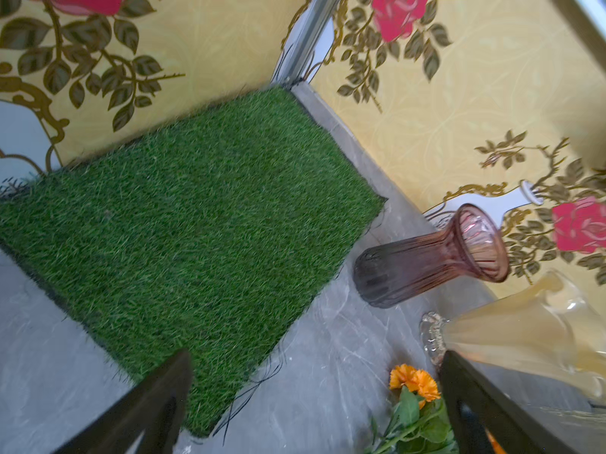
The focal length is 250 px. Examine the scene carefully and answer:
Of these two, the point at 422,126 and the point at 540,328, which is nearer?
the point at 540,328

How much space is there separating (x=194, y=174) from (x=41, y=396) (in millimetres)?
273

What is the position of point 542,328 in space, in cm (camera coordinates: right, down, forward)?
(30.8, 12.2, 31.8)

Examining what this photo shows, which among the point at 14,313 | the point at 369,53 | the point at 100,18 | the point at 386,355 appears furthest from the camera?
the point at 369,53

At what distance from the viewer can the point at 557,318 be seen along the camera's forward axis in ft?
1.00

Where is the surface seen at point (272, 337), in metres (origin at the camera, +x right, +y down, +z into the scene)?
(-0.041, 0.139, 0.348)

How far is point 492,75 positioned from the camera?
0.42 meters

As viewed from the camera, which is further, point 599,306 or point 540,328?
point 599,306

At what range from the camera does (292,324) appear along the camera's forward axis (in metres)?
0.38

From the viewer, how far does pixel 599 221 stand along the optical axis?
1.519 feet

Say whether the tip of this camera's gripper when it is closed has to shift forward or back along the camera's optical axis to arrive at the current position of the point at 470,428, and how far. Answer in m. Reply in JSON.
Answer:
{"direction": "back", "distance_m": 0.019}

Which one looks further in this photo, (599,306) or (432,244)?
(599,306)

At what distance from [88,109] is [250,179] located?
209 millimetres

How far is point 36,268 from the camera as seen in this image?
0.27 meters

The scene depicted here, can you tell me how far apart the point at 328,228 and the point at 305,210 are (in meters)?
0.05

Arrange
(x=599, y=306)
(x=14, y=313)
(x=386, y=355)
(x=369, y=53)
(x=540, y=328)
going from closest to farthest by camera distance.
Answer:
(x=14, y=313), (x=540, y=328), (x=386, y=355), (x=369, y=53), (x=599, y=306)

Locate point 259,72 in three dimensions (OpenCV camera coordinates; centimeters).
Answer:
(-8.9, -29.8, 51.9)

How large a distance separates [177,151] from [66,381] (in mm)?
283

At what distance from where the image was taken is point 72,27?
22.1cm

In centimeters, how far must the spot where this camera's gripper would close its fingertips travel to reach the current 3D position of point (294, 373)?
29.9

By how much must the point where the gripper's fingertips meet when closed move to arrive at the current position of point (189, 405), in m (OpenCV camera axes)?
(-0.126, 0.134, 0.188)

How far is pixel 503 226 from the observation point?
1.856ft

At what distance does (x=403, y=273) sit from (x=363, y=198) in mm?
197

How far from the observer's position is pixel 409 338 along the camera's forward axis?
0.47 meters

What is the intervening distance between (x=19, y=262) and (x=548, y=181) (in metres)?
0.80

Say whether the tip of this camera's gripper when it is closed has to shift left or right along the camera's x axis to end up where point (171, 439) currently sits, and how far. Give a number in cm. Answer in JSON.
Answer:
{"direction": "left", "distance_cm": 4.8}

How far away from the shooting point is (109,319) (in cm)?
28.2
